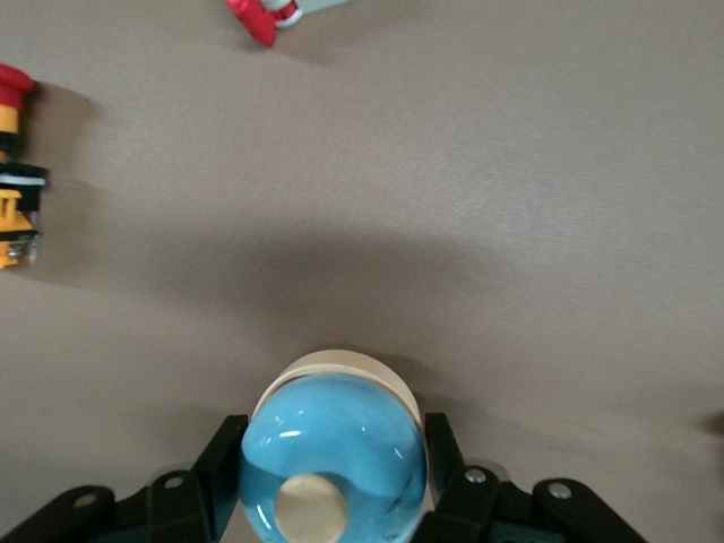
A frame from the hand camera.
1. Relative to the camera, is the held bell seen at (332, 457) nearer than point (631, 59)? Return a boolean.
True
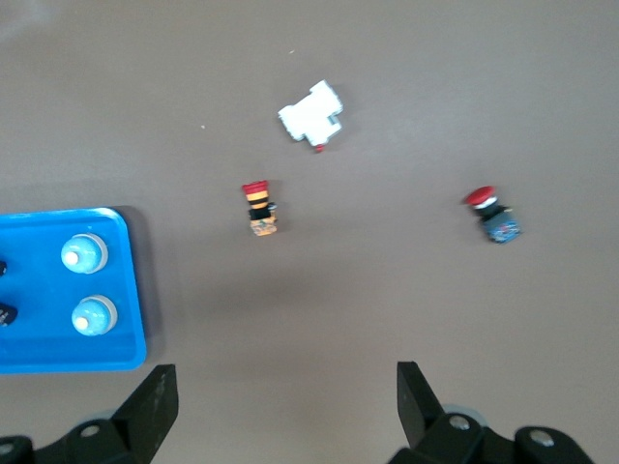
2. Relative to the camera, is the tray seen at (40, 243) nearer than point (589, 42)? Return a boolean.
False
